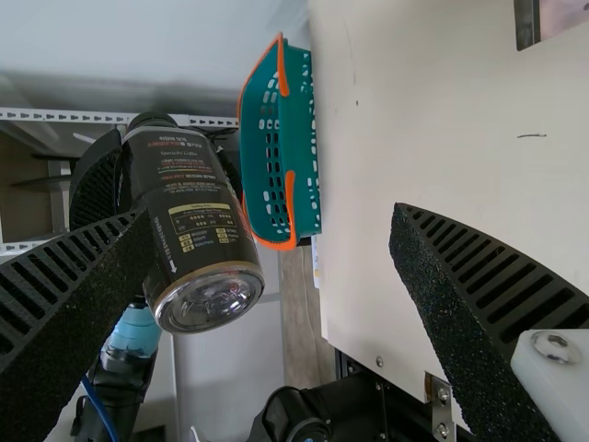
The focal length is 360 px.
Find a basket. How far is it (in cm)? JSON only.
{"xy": [300, 138], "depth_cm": 60.0}
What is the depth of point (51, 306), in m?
0.073
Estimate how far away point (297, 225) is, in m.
0.610
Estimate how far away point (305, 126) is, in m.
0.605
